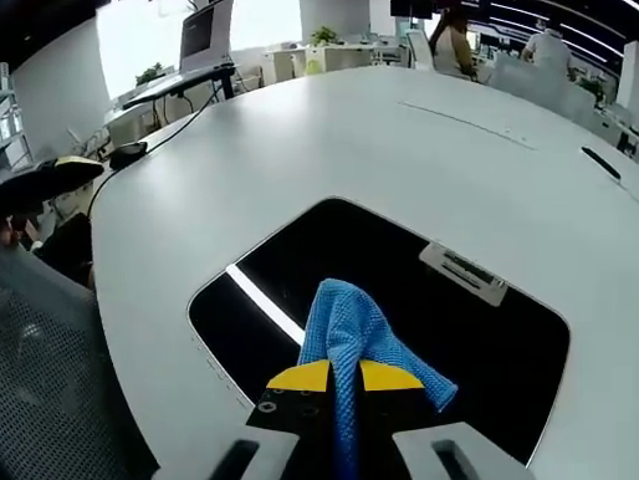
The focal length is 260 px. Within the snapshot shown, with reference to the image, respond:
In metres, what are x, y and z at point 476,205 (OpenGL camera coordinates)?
(0.149, 0.033, -0.216)

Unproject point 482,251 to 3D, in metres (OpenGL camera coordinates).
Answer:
(0.127, -0.009, -0.175)

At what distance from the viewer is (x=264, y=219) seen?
0.739ft

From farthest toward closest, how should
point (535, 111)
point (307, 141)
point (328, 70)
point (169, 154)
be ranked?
point (328, 70) > point (535, 111) > point (169, 154) > point (307, 141)

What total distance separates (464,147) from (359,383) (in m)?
0.34

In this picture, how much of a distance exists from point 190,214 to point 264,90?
0.61 metres

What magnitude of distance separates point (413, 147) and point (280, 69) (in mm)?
4678

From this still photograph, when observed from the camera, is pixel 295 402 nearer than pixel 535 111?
Yes

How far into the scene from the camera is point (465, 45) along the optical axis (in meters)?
1.42

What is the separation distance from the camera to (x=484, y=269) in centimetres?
16.0

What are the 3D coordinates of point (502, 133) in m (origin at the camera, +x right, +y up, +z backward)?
(0.323, 0.192, -0.354)

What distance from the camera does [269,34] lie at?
3.71m

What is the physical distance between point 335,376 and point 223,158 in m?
0.32

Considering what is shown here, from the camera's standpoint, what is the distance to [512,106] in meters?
0.53

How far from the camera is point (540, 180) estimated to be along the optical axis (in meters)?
0.24

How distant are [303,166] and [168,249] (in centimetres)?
17.0

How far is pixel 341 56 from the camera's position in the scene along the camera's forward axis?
10.899 feet

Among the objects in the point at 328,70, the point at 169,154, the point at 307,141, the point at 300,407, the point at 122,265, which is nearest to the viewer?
the point at 300,407

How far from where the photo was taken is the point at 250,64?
391.9 cm

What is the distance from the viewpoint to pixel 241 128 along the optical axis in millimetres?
419

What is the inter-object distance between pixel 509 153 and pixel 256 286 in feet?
1.25

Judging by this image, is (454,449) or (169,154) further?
(169,154)
